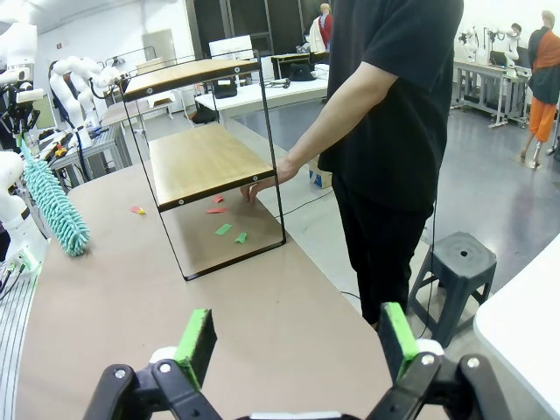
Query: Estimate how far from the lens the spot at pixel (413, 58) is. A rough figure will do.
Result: 0.4 m
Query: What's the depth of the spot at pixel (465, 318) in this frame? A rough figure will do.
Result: 1.2 m
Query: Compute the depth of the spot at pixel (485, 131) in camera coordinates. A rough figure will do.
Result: 3.4 m
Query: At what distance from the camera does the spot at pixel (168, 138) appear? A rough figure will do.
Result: 0.8 m
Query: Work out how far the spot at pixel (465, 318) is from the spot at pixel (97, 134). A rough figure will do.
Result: 2.9 m
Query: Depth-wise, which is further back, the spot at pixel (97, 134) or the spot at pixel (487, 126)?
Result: the spot at pixel (487, 126)
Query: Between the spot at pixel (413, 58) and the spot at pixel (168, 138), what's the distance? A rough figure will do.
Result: 0.6 m
